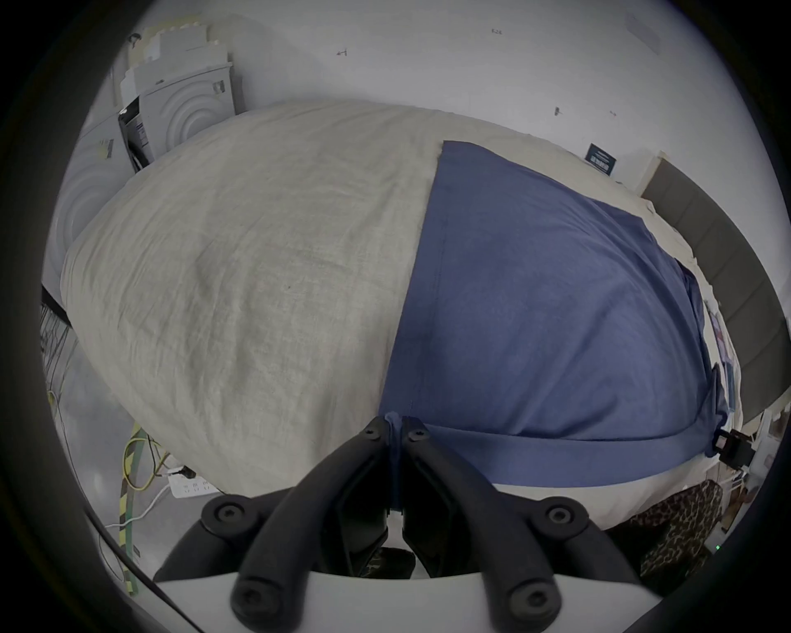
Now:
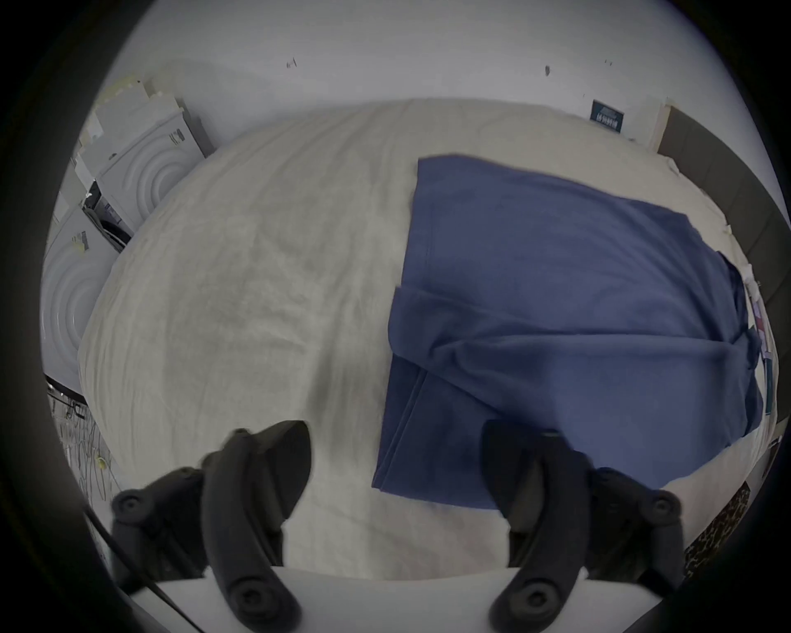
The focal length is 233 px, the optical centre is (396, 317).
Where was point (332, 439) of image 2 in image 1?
[383, 236]
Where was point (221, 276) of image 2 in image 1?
[285, 165]
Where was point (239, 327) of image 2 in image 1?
[306, 186]
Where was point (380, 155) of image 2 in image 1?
[416, 133]
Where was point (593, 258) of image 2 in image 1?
[556, 211]
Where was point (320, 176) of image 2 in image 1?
[370, 133]
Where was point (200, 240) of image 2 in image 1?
[257, 150]
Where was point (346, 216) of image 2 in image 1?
[393, 153]
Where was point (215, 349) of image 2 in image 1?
[278, 195]
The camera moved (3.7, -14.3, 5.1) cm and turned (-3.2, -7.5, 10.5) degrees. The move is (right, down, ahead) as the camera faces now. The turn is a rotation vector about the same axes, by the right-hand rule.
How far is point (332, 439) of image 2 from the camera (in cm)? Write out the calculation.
Match in image 1: (383, 236)
Lens distortion: too large to triangulate
Depth ≈ 12.1 cm
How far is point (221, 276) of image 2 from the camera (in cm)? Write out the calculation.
Match in image 1: (285, 165)
Lens distortion: too large to triangulate
Depth ≈ 20.0 cm
